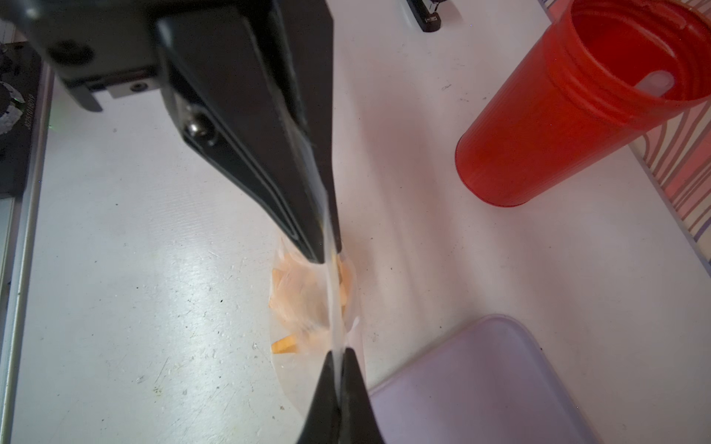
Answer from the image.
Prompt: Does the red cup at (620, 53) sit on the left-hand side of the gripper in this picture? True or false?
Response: False

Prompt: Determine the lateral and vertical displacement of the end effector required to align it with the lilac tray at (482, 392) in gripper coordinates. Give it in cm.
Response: 13.1 centimetres right, 15.6 centimetres down

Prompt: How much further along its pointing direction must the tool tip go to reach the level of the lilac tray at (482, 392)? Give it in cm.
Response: 8.4 centimetres

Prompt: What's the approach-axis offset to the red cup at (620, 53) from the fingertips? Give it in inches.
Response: 7.2 inches

